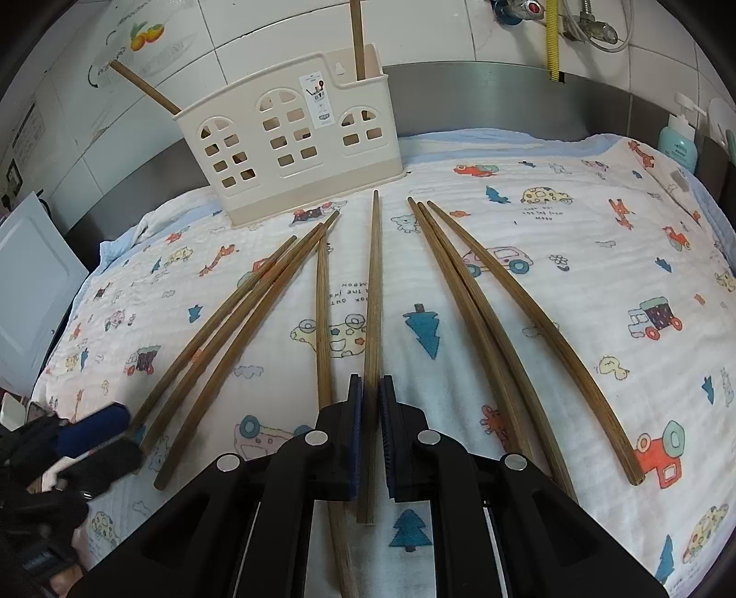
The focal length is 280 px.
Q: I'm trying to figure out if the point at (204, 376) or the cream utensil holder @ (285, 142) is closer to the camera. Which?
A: the point at (204, 376)
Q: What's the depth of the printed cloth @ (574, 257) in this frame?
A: 0.152 m
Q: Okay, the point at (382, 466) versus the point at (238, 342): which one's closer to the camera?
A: the point at (382, 466)
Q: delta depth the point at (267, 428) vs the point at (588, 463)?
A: 0.046 m
